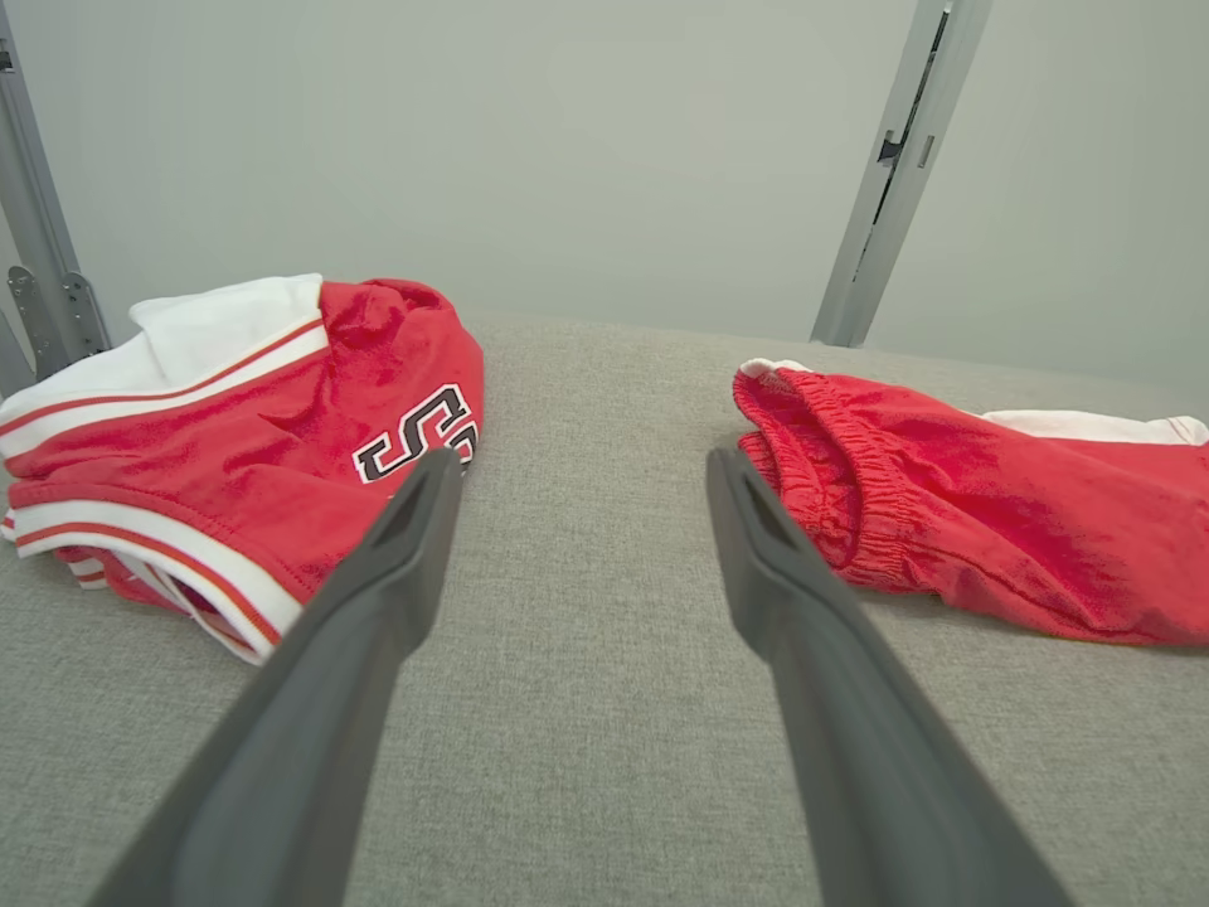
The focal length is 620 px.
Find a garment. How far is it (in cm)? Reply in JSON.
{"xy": [208, 451], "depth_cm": 22.1}
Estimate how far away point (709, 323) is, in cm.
81.2
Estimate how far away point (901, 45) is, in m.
0.64
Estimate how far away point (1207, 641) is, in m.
0.24
